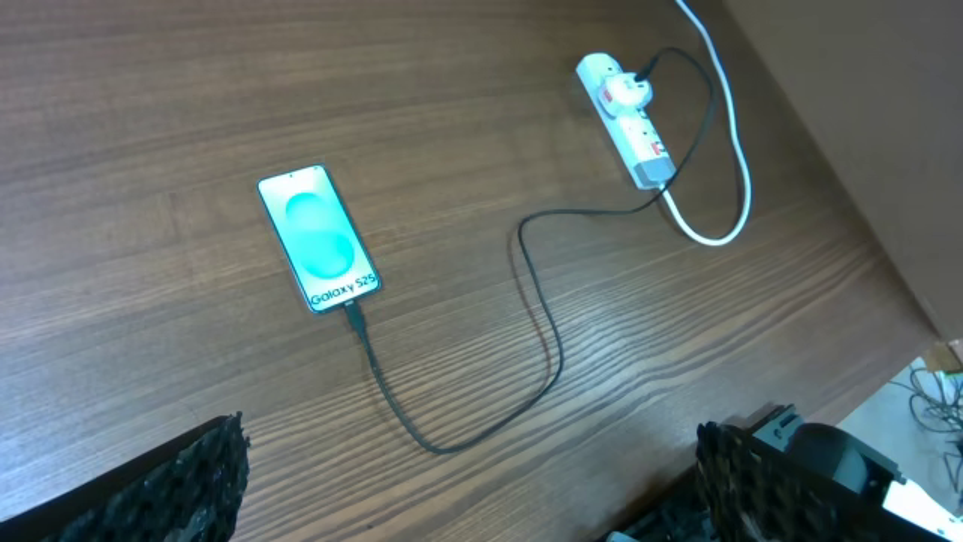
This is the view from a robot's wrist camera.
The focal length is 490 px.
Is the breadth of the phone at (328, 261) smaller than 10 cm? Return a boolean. true
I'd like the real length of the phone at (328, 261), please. The length of the phone at (328, 261) is about 14 cm.
